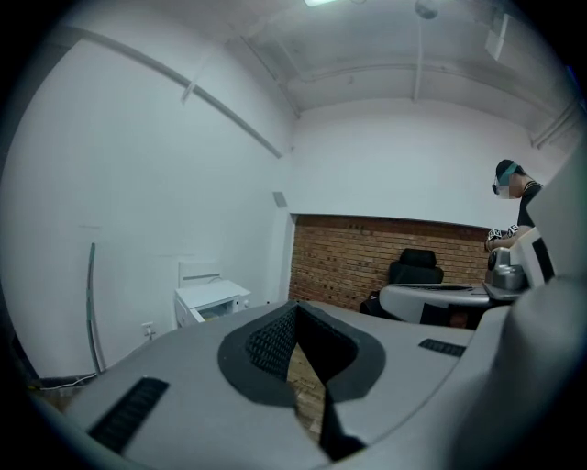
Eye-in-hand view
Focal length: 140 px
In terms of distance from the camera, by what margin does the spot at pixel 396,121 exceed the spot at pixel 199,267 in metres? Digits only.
0.26
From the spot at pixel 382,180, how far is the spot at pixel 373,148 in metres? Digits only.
0.41
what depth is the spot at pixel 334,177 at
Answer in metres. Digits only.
1.49
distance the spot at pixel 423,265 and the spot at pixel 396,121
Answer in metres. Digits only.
1.64
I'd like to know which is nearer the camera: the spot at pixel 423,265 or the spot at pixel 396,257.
spot at pixel 423,265
